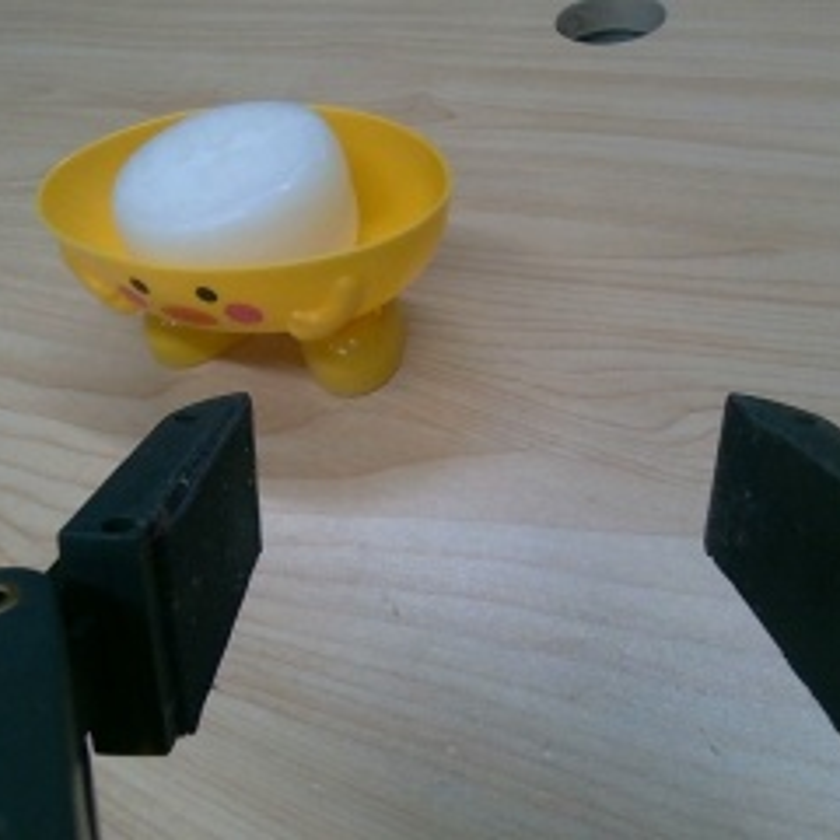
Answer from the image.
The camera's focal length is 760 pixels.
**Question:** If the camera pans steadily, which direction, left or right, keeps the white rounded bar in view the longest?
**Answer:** left

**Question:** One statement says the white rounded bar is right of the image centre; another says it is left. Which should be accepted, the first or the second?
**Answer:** the second

